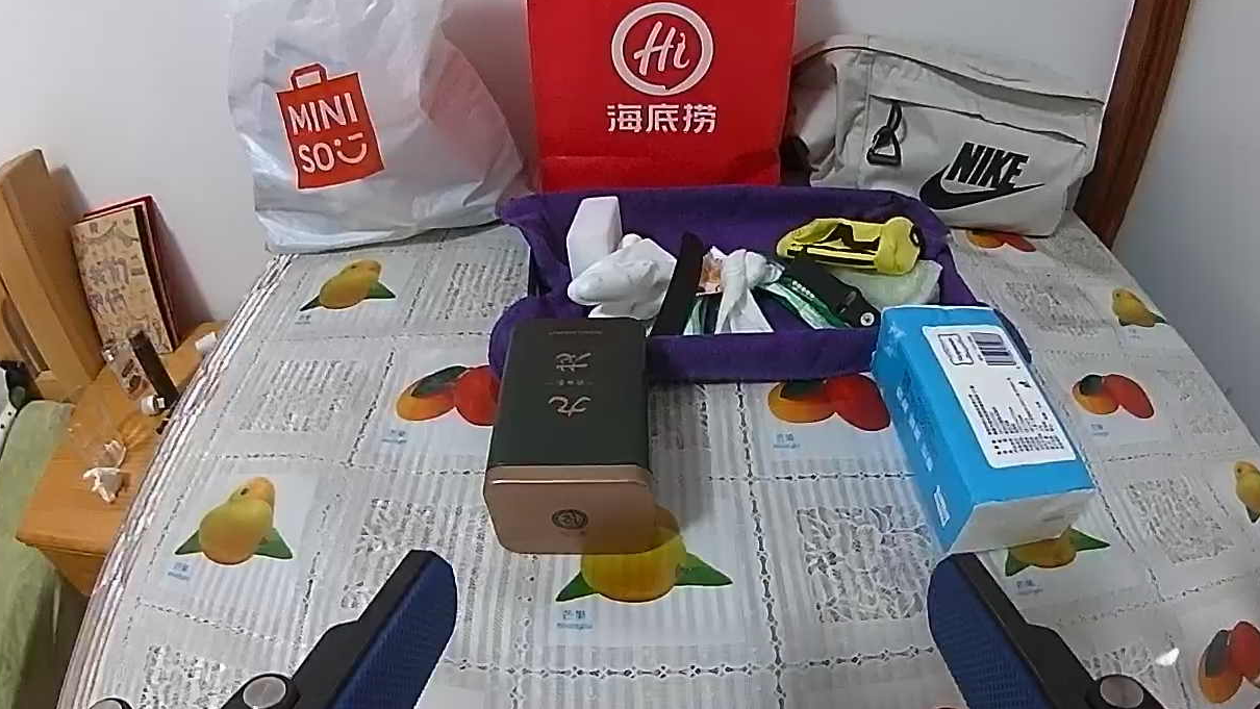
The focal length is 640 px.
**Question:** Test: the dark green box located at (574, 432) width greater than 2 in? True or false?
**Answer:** true

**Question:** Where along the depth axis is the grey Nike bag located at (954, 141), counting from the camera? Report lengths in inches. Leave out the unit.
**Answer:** 21.4

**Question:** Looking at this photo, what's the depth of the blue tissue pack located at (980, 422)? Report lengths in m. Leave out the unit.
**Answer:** 0.333

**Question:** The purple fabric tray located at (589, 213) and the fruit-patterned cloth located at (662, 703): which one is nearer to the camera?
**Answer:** fruit-patterned cloth

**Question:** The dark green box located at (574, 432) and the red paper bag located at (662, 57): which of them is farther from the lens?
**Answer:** red paper bag

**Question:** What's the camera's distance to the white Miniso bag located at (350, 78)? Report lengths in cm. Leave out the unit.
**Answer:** 39.1

